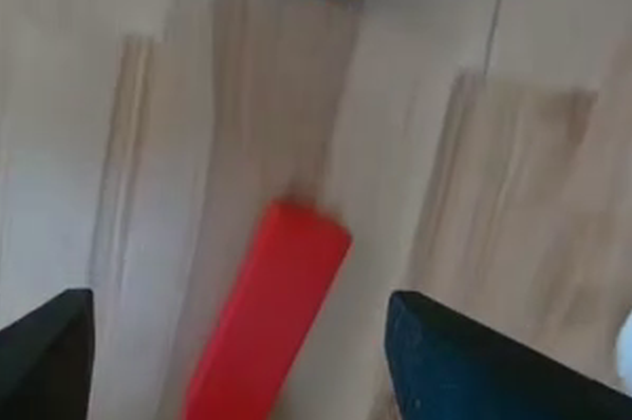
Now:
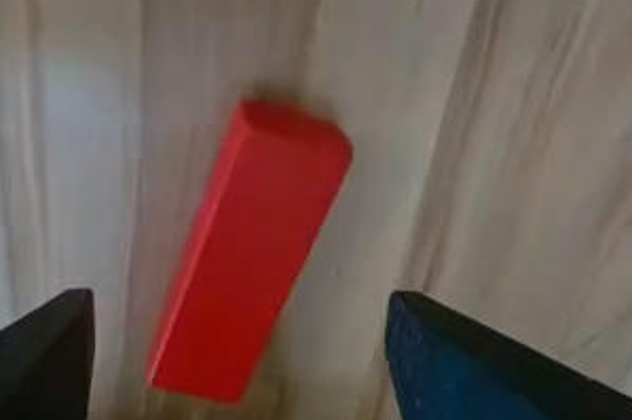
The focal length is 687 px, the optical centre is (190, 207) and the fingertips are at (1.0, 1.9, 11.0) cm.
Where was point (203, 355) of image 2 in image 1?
[226, 400]
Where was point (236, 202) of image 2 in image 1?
[263, 274]
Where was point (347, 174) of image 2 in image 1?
[346, 258]
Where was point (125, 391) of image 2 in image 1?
out of view
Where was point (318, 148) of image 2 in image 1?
[325, 238]
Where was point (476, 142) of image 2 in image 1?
[442, 246]
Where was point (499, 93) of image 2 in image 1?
[458, 207]
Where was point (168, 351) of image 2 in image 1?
[198, 395]
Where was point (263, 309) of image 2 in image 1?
[276, 362]
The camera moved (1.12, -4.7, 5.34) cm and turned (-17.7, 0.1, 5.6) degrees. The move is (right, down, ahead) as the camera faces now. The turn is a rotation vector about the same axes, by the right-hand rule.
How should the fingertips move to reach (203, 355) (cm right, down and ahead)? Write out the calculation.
Same point in image 1: (226, 400)
Lens distortion: small
With the camera's turn undone = (226, 400) rotated by (17.7, -0.1, -5.6) degrees = (231, 179)
Parallax in y = 179 - 355 = -176 px
Pixels from centre = 179 - 207 = -28 px
Depth = (focal length × move down - pixels from centre × move ahead) / parallax = (687 × (-4.7) - (-28) × 5.34) / (-176) = (-3228.9 - (-149.52)) / (-176) = -3079.38 / (-176) = 17.5 cm
Right of the camera = (x - centre x) × depth / focal length = (203 - 190) × 17.5 / 687 = 0.3 cm
Down from the camera = (y - centre y) × depth / focal length = (355 - 207) × 17.5 / 687 = 3.8 cm
Offset = (right, down, depth) - fingertips = (0.3, 3.8, 17.5) - (1.0, 1.9, 11.0) = (-0.7, 1.9, 6.5) cm
Is that point where the fingertips would close? no
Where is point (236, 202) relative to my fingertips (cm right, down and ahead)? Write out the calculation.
Same point in image 1: (263, 274)
Lens distortion: small
With the camera's turn undone = (263, 274) rotated by (17.7, -0.1, -5.6) degrees = (259, 52)
Parallax in y = 52 - 202 = -150 px
Pixels from centre = 52 - 207 = -155 px
Depth = (focal length × move down - pixels from centre × move ahead) / parallax = (687 × (-4.7) - (-155) × 5.34) / (-150) = (-3228.9 - (-827.7)) / (-150) = -2401.2 / (-150) = 16.0 cm
Right of the camera = (x - centre x) × depth / focal length = (236 - 190) × 16.0 / 687 = 1.1 cm
Down from the camera = (y - centre y) × depth / focal length = (202 - 207) × 16.0 / 687 = -0.1 cm
Offset = (right, down, depth) - fingertips = (1.1, -0.1, 16.0) - (1.0, 1.9, 11.0) = (0.1, -2.0, 5.0) cm
Is that point where the fingertips would close? no
